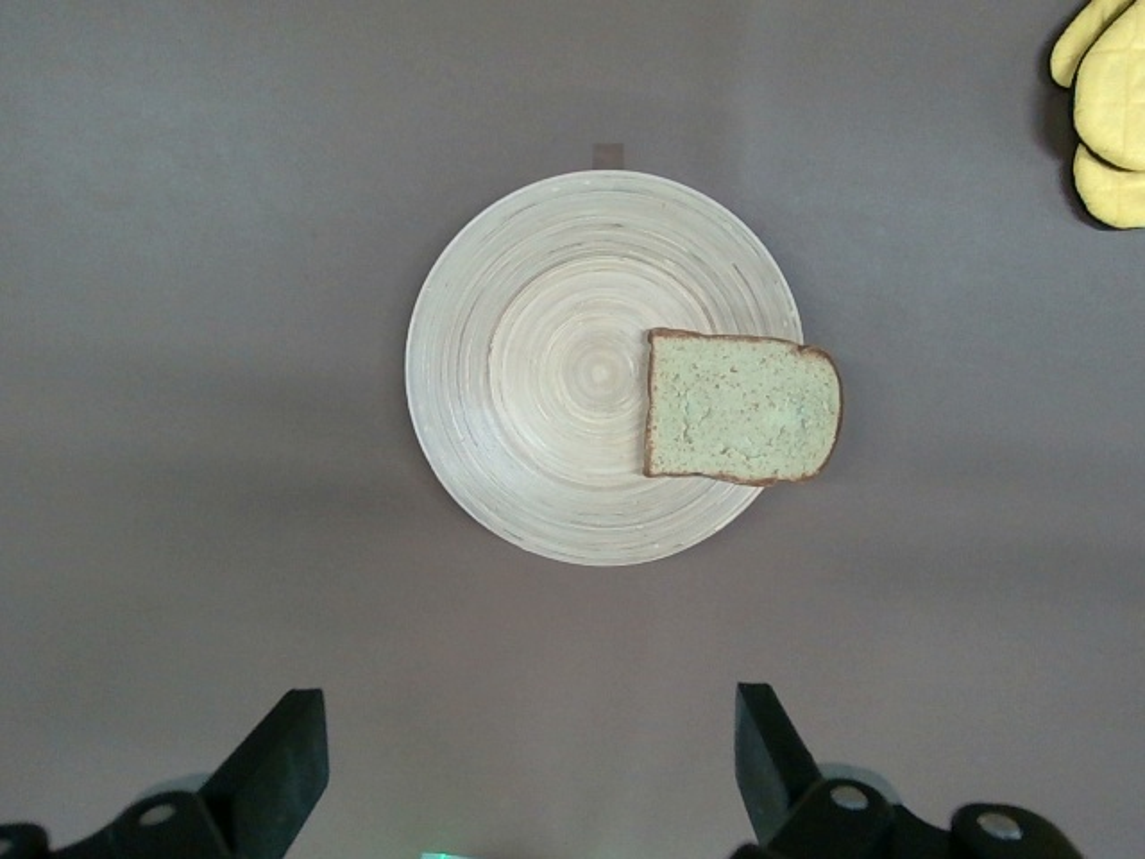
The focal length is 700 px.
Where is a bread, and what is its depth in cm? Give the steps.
Position in the image: (745, 410)
Endpoints: (650, 402), (839, 417)
Span in the image = sqrt((839 - 650)^2 + (417 - 402)^2) = 190 px
Actual span: about 13.9 cm
Distance = focal length * actual span / span in the image = 700 * 13.9 / 190 = 51.2 cm
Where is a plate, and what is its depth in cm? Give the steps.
Position in the image: (546, 294)
Endpoints: (544, 556), (648, 176)
Span in the image = sqrt((648 - 544)^2 + (556 - 176)^2) = 394 px
Actual span: about 30.3 cm
Distance = focal length * actual span / span in the image = 700 * 30.3 / 394 = 53.8 cm
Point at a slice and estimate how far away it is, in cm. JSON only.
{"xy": [1111, 72], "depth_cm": 48.5}
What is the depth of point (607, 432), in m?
0.566
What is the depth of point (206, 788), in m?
0.117
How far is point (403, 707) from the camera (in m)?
0.626
